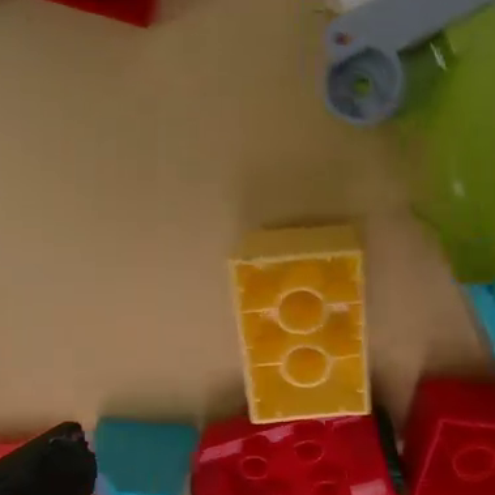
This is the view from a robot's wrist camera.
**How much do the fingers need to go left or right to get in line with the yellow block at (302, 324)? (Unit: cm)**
0.4 cm to the left

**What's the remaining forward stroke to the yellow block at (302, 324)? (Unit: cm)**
4.2 cm

